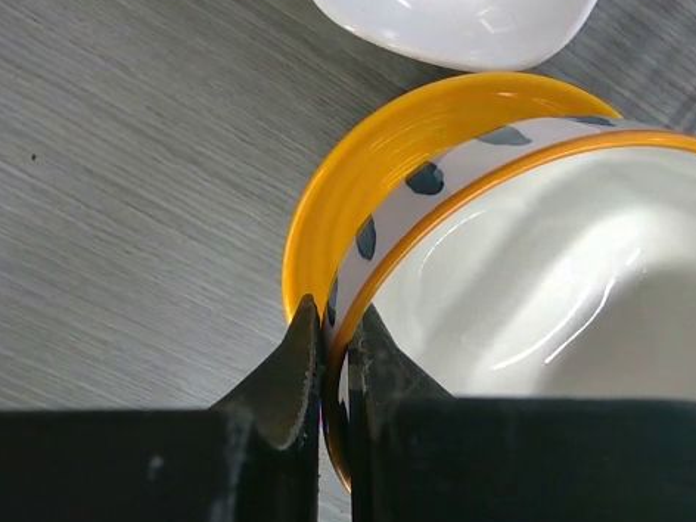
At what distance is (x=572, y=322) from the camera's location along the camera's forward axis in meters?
0.171

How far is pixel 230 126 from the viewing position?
0.772 feet

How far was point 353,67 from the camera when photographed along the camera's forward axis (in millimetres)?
229

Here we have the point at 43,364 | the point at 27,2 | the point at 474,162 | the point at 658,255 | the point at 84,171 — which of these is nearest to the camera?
the point at 474,162

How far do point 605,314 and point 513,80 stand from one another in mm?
80

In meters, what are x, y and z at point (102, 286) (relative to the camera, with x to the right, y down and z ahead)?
(-0.109, 0.011, 0.259)

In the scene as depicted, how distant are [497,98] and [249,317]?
0.482 feet

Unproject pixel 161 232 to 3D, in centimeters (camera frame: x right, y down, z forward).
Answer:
(-8.1, -1.3, 25.1)

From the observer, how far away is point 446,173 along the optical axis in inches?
4.76

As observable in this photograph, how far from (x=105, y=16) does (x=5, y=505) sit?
0.226 m

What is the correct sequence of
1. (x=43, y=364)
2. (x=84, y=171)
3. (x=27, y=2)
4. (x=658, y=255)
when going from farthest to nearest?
(x=43, y=364)
(x=84, y=171)
(x=27, y=2)
(x=658, y=255)

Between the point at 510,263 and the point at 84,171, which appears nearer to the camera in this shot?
the point at 510,263

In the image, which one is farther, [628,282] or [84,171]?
[84,171]

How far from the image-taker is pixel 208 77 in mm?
228

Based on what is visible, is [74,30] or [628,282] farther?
[74,30]

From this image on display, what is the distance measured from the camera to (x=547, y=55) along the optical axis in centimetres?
18.7

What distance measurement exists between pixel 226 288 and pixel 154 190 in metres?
0.053

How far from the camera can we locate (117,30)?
8.61 inches

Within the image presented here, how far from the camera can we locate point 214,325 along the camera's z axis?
0.885 feet

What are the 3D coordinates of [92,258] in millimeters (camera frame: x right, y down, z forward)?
(-112, -1, 254)

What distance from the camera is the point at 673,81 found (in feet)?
0.784

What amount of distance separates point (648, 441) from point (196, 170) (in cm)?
22.8
